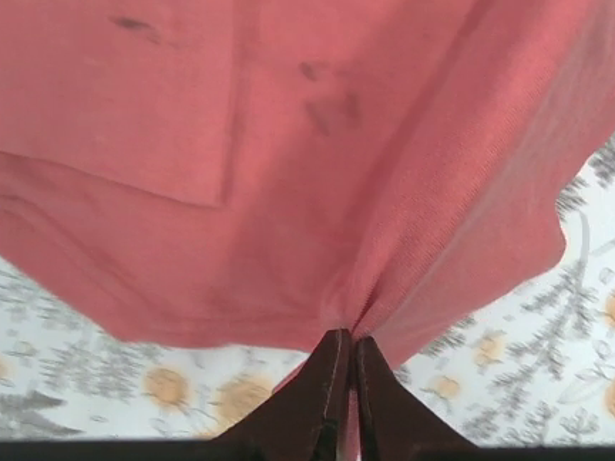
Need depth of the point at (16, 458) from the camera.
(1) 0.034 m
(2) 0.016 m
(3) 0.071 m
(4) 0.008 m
1
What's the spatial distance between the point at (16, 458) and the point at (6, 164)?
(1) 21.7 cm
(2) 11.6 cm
1
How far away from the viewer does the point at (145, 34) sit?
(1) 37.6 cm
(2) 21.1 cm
2
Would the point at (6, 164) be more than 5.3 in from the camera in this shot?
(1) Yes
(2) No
1
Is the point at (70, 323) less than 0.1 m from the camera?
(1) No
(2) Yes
1
